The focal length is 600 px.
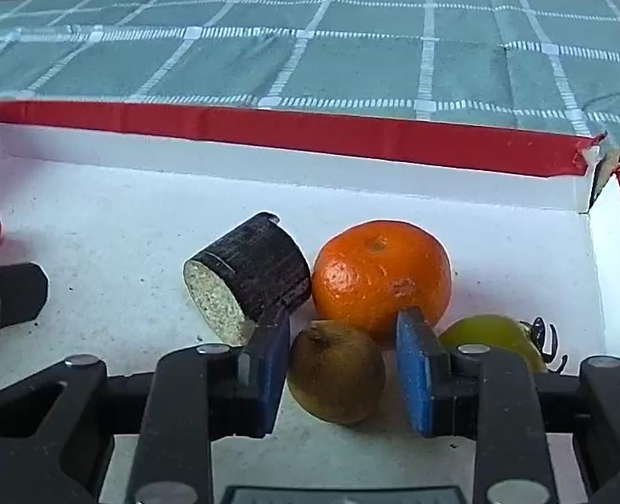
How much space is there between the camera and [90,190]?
0.903ft

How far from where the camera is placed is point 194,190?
0.885ft

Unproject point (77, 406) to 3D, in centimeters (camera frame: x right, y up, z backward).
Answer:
(-3.3, -2.2, -7.8)

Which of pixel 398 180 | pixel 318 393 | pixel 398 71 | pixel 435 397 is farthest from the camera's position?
pixel 398 71

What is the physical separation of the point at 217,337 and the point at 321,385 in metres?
0.054

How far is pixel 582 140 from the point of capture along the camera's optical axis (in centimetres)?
22.8

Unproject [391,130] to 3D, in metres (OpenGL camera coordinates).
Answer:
(0.034, 0.051, -0.247)

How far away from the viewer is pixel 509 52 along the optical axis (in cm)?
39.0

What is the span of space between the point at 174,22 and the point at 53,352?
0.357 meters

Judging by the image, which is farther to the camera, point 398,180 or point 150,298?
point 398,180

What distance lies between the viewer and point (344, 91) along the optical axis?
0.350 metres

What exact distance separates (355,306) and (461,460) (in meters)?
0.056

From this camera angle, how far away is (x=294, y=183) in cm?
26.8

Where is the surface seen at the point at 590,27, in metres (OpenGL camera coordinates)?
(0.233, 0.181, -0.432)

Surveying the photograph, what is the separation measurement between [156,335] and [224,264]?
0.044m

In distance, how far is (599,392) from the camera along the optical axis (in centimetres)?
7.9

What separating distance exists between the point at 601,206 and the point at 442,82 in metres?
0.161

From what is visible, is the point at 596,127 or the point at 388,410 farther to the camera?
the point at 596,127

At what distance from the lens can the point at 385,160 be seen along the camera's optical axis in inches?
9.95

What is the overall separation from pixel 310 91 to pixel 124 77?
13.7 centimetres

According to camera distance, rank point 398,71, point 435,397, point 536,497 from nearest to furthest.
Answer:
point 536,497, point 435,397, point 398,71

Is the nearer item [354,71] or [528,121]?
[528,121]

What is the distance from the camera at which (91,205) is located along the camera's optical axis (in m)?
0.266
